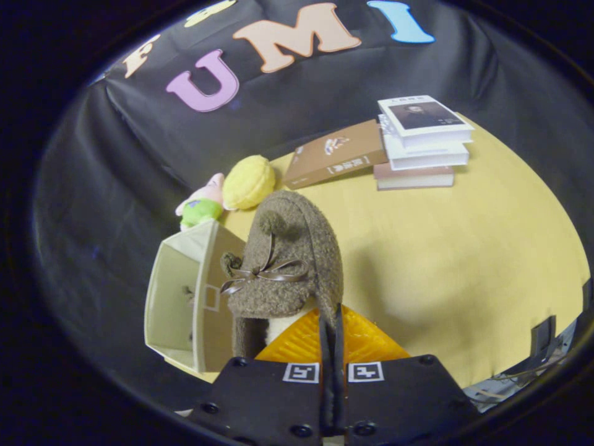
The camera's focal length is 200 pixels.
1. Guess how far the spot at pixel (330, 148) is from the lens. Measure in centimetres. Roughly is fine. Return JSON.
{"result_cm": 48}
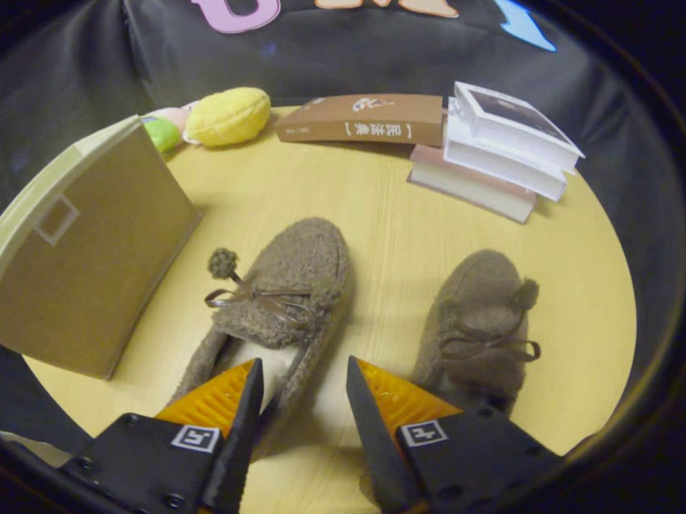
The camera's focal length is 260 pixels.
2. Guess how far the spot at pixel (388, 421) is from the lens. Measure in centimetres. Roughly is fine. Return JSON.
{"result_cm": 8}
